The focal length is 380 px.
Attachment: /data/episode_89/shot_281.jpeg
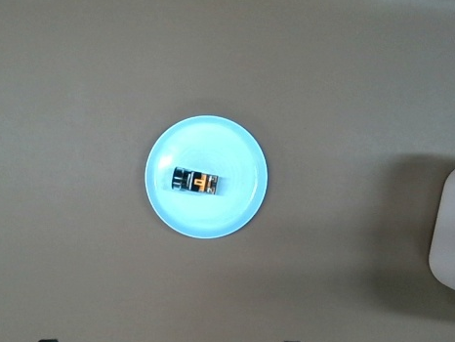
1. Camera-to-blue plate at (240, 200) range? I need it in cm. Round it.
59
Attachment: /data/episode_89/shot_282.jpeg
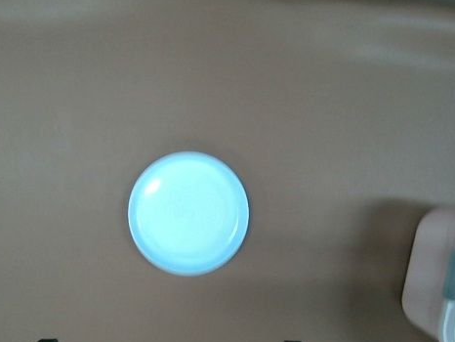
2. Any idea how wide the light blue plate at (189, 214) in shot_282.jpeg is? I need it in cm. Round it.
19
